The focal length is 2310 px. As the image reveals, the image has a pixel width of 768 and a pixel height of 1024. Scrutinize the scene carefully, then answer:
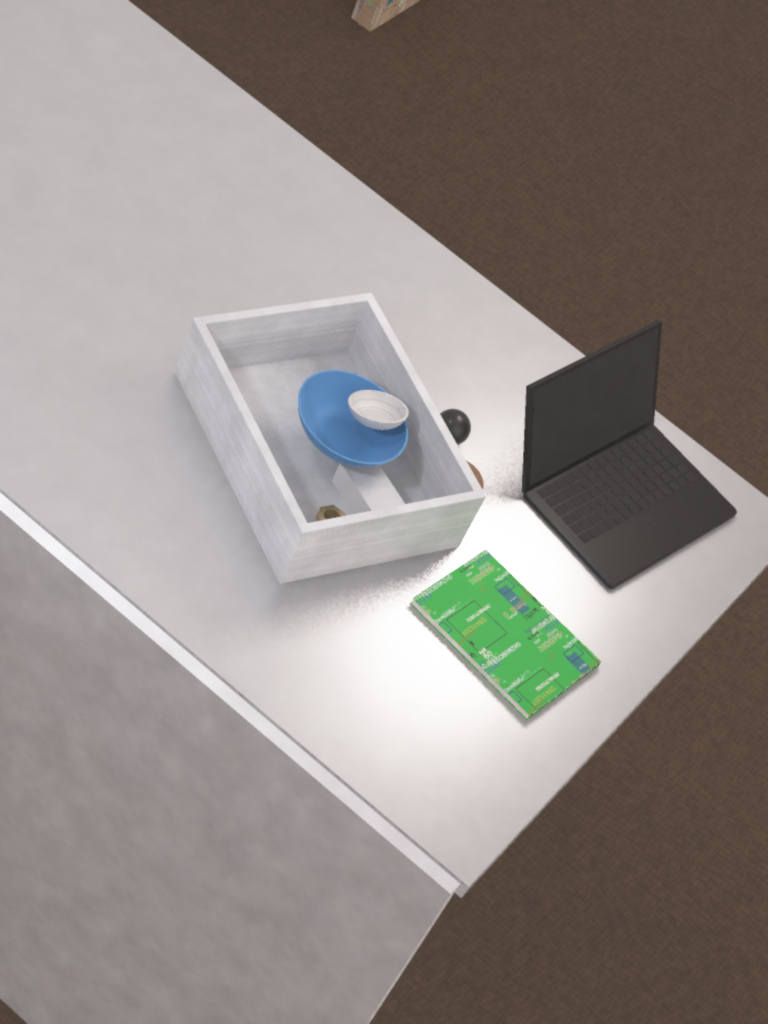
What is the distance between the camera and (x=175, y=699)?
9.513 feet

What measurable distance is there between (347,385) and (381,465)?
132 millimetres

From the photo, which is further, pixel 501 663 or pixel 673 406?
pixel 673 406

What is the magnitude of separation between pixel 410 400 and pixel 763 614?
144.2 cm

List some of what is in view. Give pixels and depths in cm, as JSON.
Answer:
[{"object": "book", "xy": [505, 633], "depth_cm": 330.6}, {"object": "ball", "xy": [457, 424], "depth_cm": 347.8}]

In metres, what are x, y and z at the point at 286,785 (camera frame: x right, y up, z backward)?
(-0.120, -0.338, -2.851)

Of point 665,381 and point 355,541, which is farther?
point 665,381

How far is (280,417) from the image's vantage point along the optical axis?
3.45 metres

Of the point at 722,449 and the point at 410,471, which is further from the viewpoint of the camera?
the point at 722,449

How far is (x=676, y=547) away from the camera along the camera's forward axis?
3512mm

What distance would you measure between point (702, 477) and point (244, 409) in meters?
0.79

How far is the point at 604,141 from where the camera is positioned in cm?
540.2

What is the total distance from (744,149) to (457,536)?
2.47 meters

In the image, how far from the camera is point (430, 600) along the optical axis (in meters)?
3.30

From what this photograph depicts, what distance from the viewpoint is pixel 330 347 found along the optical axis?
3.55 meters

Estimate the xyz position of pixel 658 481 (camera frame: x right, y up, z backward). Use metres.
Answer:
(0.427, 0.047, -3.587)

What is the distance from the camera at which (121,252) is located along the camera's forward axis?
3566mm

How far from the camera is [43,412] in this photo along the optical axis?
3.32 m
